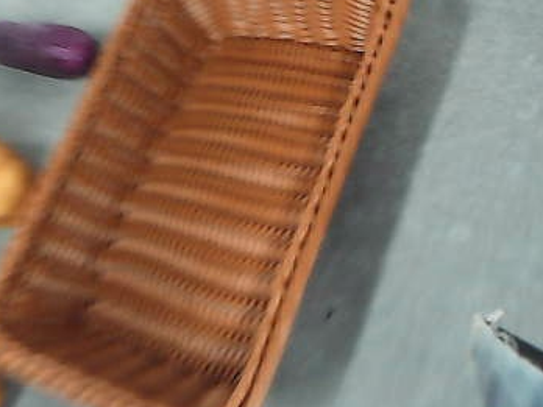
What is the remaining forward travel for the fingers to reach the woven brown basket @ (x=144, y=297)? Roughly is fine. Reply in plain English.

Ignoring sideways offset, the woven brown basket is ahead of the fingertips along the approach axis by 280 mm.

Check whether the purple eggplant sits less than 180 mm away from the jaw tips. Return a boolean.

false

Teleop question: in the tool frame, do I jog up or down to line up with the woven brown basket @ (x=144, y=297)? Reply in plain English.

In the gripper's own frame, the vertical direction toward the woven brown basket @ (x=144, y=297) is down.

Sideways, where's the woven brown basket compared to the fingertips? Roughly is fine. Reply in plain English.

To be in line with the woven brown basket, the fingertips should slide 63 mm left.

